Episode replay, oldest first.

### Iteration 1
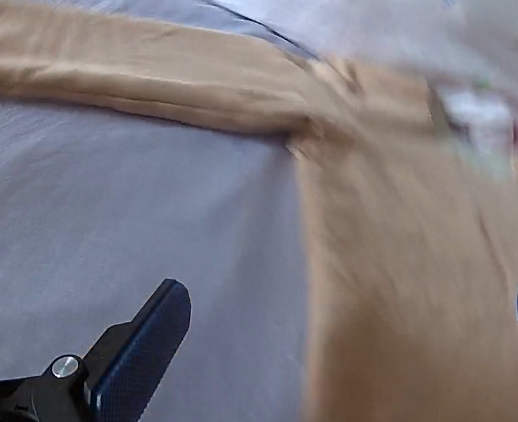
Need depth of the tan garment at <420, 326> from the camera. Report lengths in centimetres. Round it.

Approximately 19cm

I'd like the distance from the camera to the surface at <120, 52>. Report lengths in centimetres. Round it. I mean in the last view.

Approximately 19cm


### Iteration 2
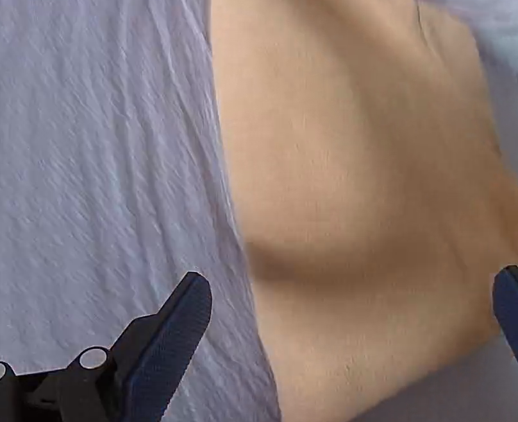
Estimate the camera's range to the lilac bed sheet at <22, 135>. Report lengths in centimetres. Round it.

Approximately 11cm

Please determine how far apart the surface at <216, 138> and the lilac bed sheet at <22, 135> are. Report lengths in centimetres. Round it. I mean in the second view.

Approximately 8cm


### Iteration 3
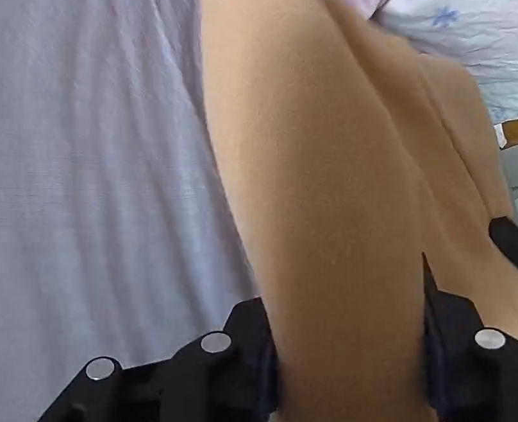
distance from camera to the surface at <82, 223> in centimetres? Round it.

Approximately 11cm

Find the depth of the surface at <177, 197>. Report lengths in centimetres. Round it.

Approximately 13cm

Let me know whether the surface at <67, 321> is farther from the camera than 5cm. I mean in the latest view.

Yes

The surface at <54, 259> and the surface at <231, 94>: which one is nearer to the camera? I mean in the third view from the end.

The surface at <54, 259>

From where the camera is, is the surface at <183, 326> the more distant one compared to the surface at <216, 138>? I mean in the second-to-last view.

No

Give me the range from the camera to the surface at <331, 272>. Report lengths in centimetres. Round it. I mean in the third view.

Approximately 9cm

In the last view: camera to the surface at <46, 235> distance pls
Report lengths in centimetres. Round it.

Approximately 10cm

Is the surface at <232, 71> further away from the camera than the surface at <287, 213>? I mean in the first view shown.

Yes

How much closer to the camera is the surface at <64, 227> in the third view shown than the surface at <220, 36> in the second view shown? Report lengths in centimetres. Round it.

6cm

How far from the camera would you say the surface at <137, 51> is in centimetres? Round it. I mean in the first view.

Approximately 20cm

